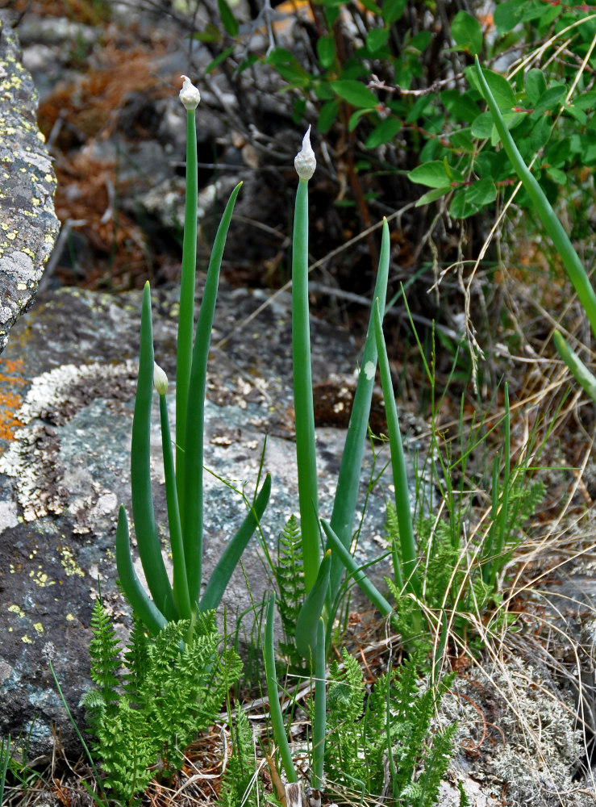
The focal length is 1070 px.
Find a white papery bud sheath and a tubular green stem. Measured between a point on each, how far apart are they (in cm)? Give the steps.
White papery bud sheath: at (306, 158), depth ≈ 50.9 cm
Tubular green stem: at (198, 415), depth ≈ 55.2 cm
Gap in the image plane ≈ 13.5 cm
Depth gap = 55.2 - 50.9 = 4.3 cm
Distance = √(gap in the image plane² + depth gap²) = √(13.5² + 4.3²) = 14.2 cm
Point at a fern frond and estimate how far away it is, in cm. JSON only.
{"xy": [104, 655], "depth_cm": 55.2}
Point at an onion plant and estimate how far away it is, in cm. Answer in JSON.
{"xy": [189, 443], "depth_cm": 55.8}
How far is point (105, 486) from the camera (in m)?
0.688
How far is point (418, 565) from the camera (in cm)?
59.8
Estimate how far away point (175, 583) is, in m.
0.571
